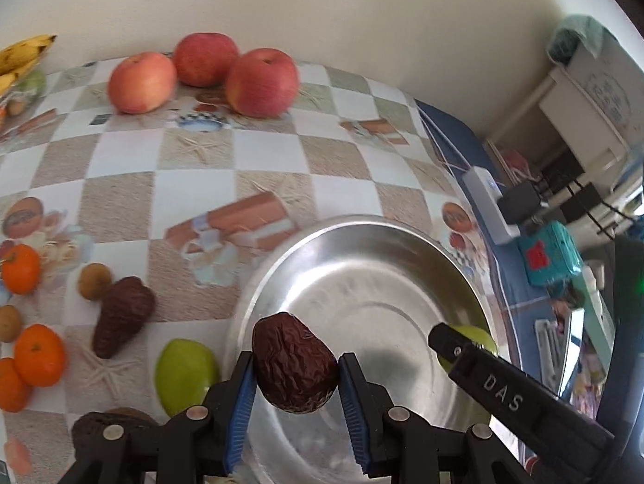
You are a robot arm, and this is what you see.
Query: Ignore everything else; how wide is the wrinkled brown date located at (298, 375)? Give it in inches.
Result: roughly 1.7 in
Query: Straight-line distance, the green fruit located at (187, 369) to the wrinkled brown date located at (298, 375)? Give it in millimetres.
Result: roughly 67 mm
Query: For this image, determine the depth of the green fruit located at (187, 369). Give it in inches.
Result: roughly 5.4 in
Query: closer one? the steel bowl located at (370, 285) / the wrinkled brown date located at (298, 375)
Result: the wrinkled brown date
